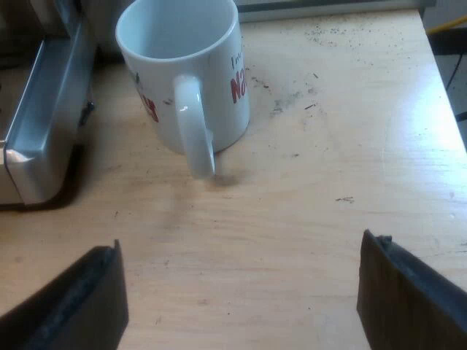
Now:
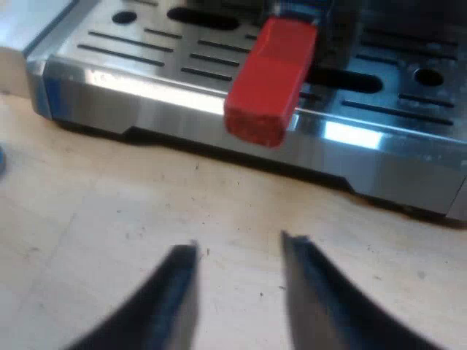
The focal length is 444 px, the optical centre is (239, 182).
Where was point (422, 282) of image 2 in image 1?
[19, 265]
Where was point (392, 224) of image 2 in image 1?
[4, 223]
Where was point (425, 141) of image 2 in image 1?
out of view
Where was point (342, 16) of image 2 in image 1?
out of view
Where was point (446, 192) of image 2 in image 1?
[8, 186]
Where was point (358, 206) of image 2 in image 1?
out of view
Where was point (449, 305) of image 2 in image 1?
[37, 276]
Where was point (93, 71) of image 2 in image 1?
out of view
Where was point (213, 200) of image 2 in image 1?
out of view
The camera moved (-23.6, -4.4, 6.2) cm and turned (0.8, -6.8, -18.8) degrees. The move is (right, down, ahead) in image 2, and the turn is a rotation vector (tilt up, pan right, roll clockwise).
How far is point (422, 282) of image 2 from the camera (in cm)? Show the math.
Same point in image 1: (19, 265)
Lens distortion: small
Corrected for the turn = (19, 265) rotated by (-0.8, 6.8, 18.8) degrees = (65, 204)
Disparity in x = 65 − 422 = -357 px
Pixels from centre = 65 − 239 = -174 px
Depth = (focal length × move right − pixels from centre × move ahead) ÷ disparity = (444 × (-23.6) − (-174) × 6.2) ÷ (-357) = (-10478.4 − (-1078.8)) ÷ (-357) = -9399.6 ÷ (-357) = 26.3 cm
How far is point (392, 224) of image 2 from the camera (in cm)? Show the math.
Same point in image 1: (4, 223)
Lens distortion: small
Corrected for the turn = (4, 223) rotated by (-0.8, 6.8, 18.8) degrees = (65, 161)
Disparity in x = 65 − 392 = -327 px
Pixels from centre = 65 − 239 = -174 px
Depth = (focal length × move right − pixels from centre × move ahead) ÷ disparity = (444 × (-23.6) − (-174) × 6.2) ÷ (-327) = (-10478.4 − (-1078.8)) ÷ (-327) = -9399.6 ÷ (-327) = 28.7 cm
